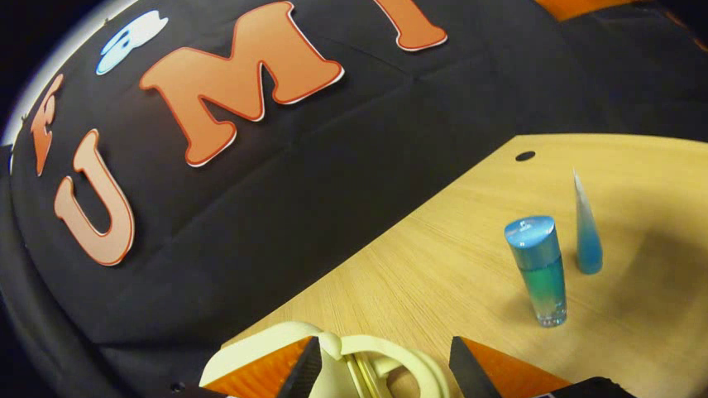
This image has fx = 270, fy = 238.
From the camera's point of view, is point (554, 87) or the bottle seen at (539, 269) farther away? point (554, 87)
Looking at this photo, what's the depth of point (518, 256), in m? 0.157 metres
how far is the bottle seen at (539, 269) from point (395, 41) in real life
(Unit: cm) 61.7 centimetres
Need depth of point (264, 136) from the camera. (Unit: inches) 20.8 inches
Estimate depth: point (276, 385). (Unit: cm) 7.9 centimetres
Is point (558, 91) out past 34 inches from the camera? no
